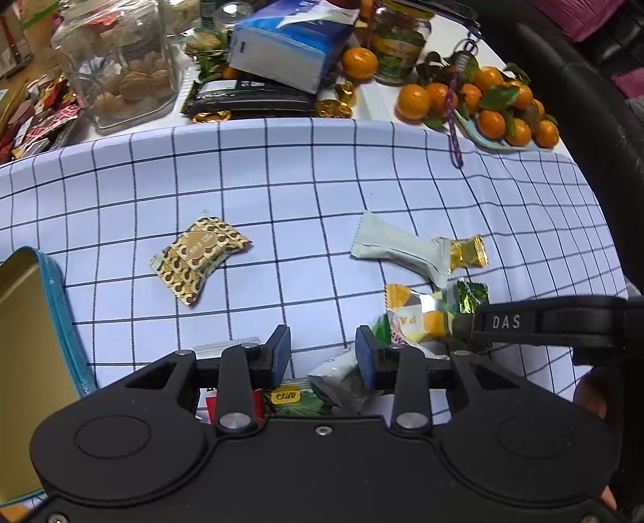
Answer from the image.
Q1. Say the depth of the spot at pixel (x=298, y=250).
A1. 239 millimeters.

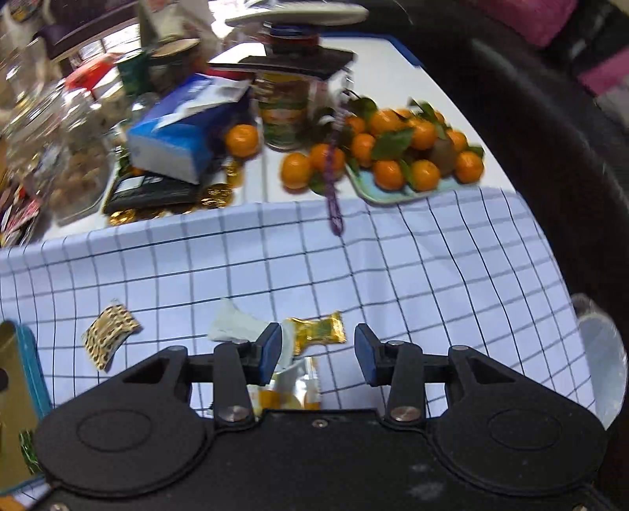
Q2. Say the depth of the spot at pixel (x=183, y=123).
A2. 279 millimeters.

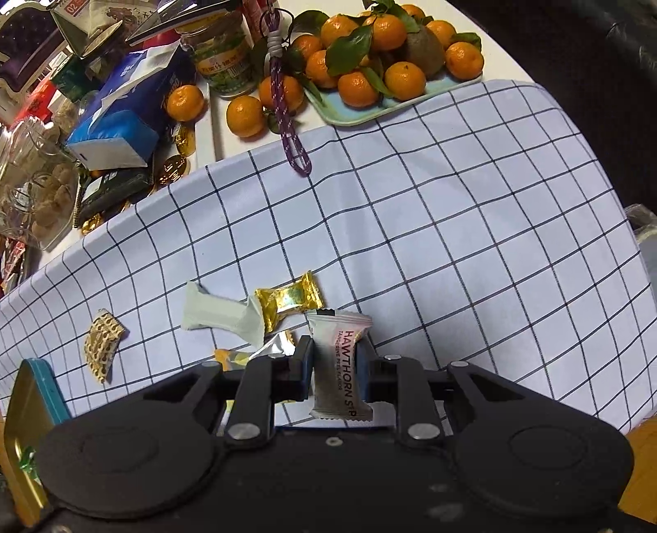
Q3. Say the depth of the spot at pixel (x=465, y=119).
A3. 253 millimeters.

